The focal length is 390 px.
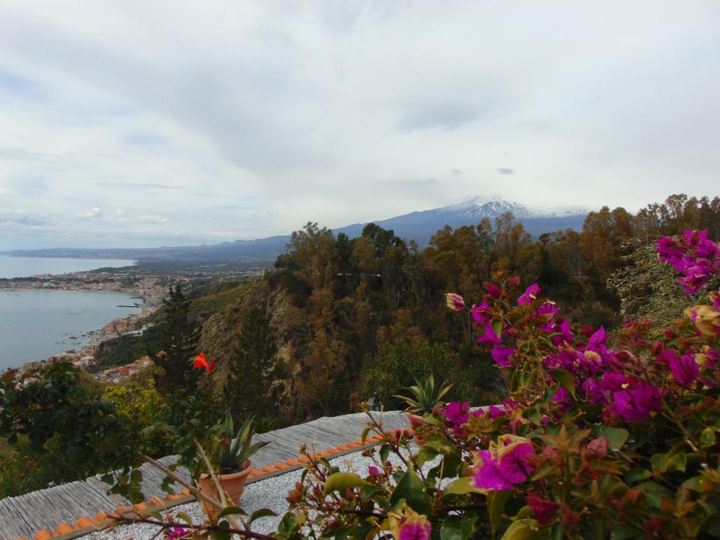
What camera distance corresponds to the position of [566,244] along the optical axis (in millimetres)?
17719

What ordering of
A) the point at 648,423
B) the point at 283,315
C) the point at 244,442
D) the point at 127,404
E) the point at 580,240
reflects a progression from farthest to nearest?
1. the point at 283,315
2. the point at 580,240
3. the point at 127,404
4. the point at 244,442
5. the point at 648,423

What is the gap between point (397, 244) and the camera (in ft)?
70.7

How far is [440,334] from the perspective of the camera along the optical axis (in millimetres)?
16344

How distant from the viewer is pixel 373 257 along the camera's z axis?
1978cm

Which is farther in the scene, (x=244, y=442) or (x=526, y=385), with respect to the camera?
(x=244, y=442)

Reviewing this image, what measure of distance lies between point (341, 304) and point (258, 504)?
627 inches

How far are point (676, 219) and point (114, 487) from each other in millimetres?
15526

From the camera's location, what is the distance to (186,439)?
162cm

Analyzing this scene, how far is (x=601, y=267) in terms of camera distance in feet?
50.9

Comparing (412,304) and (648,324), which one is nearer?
(648,324)

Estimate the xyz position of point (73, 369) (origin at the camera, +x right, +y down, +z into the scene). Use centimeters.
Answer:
(-104, 36, 143)

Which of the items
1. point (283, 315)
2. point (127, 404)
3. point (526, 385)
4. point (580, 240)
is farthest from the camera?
point (283, 315)

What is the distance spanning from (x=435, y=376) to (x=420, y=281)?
11.8 meters

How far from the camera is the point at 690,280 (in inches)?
31.7

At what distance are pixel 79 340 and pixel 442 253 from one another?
32.8m

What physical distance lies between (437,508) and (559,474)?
0.67 ft

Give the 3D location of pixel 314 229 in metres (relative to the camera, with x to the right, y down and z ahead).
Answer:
(-2.49, -2.21, 21.64)

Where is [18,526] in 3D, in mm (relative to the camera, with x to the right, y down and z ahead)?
(-2093, 1570, 2412)

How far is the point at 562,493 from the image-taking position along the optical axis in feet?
1.31

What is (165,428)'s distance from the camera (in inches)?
65.8

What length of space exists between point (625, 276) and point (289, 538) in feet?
19.3
